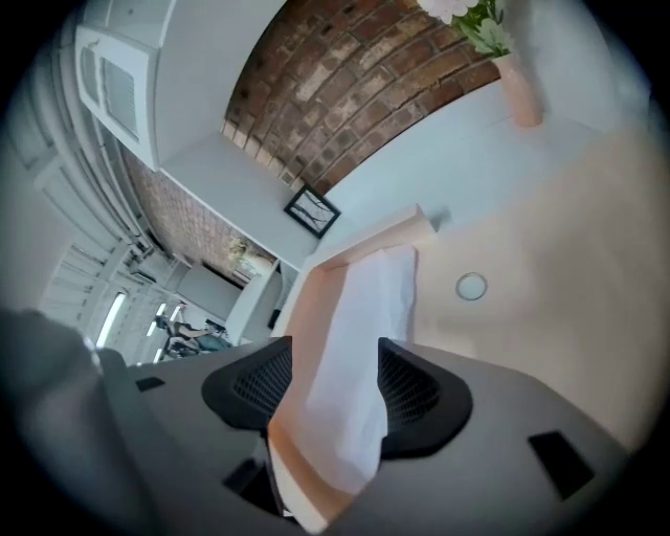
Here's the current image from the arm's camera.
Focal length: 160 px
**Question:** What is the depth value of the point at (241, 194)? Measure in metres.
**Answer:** Close to 0.392 metres.

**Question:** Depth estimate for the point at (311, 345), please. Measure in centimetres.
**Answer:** The depth is 21.9 centimetres.

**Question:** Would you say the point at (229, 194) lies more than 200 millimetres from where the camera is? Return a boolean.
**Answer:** true

